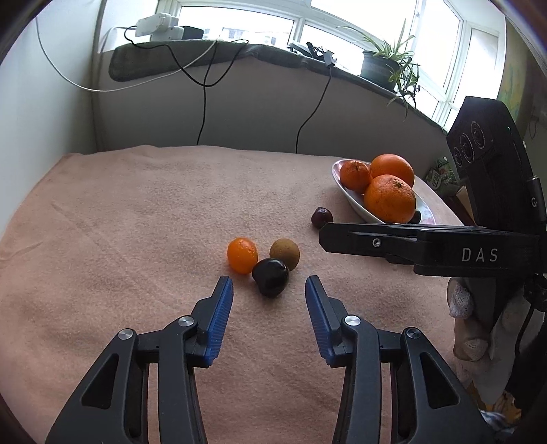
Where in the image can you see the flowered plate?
(355, 202)

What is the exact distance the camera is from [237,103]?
0.39m

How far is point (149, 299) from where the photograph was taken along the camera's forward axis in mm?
127

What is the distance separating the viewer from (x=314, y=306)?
0.09 meters

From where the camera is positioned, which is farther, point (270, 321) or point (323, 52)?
point (323, 52)

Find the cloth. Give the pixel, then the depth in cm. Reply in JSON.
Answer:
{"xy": [136, 222], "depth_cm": 17.4}

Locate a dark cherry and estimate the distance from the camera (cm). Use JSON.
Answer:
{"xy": [271, 277], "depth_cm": 14.4}

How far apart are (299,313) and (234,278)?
5.6 cm

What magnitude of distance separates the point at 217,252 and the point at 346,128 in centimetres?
50.6

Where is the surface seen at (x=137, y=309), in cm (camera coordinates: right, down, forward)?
(-9.2, 5.8, 11.7)

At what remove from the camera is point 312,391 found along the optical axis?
10.1 centimetres

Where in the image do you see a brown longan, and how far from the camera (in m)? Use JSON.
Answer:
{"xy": [285, 253], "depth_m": 0.164}

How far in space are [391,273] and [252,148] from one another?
15.92 inches

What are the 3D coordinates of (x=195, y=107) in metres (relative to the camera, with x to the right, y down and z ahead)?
(-0.154, -0.250, 0.370)

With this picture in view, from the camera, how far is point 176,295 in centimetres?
13.5

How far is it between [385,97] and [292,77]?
0.30m

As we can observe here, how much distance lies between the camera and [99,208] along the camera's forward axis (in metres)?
0.17

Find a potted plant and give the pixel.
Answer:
(386, 61)

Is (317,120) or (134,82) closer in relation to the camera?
(134,82)

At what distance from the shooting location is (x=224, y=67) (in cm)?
32.7

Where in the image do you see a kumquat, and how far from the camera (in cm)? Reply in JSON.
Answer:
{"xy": [242, 255], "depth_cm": 15.5}

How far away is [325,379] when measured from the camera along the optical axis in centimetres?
10.8

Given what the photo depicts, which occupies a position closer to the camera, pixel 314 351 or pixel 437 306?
pixel 314 351
